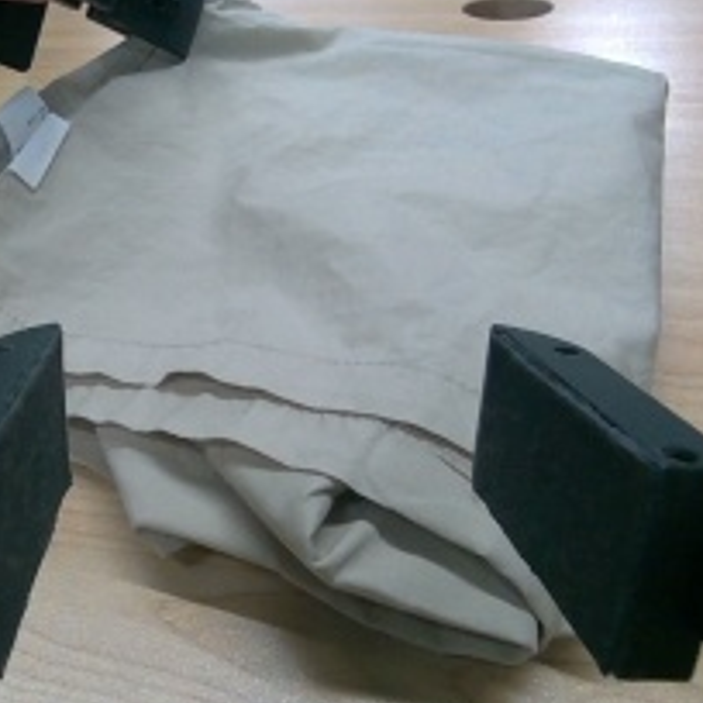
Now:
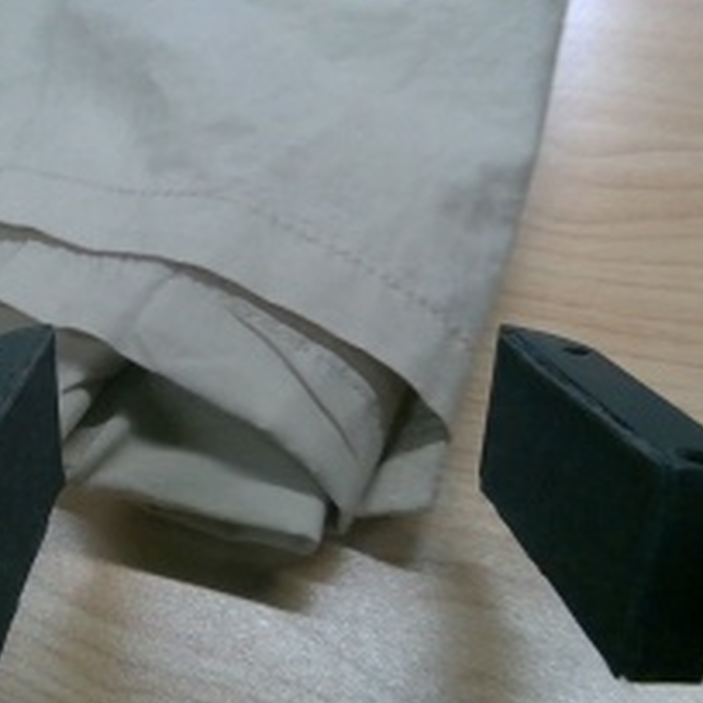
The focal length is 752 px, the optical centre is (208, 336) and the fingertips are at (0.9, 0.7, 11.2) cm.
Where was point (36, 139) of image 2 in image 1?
[237, 315]
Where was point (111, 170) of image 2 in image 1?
[313, 343]
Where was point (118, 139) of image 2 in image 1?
[309, 316]
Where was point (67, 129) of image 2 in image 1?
[261, 307]
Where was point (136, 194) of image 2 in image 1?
[341, 364]
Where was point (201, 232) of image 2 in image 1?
[407, 396]
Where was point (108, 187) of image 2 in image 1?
[316, 358]
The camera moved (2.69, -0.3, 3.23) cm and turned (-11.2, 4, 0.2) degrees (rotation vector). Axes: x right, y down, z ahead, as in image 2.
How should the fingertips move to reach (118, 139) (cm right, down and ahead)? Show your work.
Match in image 1: (309, 316)
Lens distortion: small
Corrected for the turn = (309, 316) rotated by (11.2, -4, -0.2) degrees = (257, 167)
Parallax in x = 257 - 118 = 139 px
Pixels from centre = 257 - 208 = 49 px
Depth = (focal length × move right - pixels from centre × move ahead) / parallax = (752 × 2.69 - 49 × 3.23) / 139 = (2022.88 - 158.27) / 139 = 1864.61 / 139 = 13.4 cm
Right of the camera = (x - centre x) × depth / focal length = (118 - 208) × 13.4 / 752 = -1.6 cm
Down from the camera = (y - centre y) × depth / focal length = (139 - 336) × 13.4 / 752 = -3.5 cm
Offset = (right, down, depth) - fingertips = (-1.6, -3.5, 13.4) - (0.9, 0.7, 11.2) = (-2.5, -4.2, 2.2) cm
Between the fingers? no
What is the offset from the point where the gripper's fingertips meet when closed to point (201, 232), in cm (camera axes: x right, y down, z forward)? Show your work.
Match in image 1: (407, 396)
Lens distortion: small
Corrected for the turn = (407, 396) rotated by (11.2, -4, -0.2) degrees = (352, 248)
Parallax in x = 352 - 201 = 151 px
Pixels from centre = 352 - 208 = 144 px
Depth = (focal length × move right - pixels from centre × move ahead) / parallax = (752 × 2.69 - 144 × 3.23) / 151 = (2022.88 - 465.12) / 151 = 1557.76 / 151 = 10.3 cm
Right of the camera = (x - centre x) × depth / focal length = (201 - 208) × 10.3 / 752 = -0.1 cm
Down from the camera = (y - centre y) × depth / focal length = (232 - 336) × 10.3 / 752 = -1.4 cm
Offset = (right, down, depth) - fingertips = (-0.1, -1.4, 10.3) - (0.9, 0.7, 11.2) = (-1.0, -2.1, -0.9) cm
Between the fingers? no
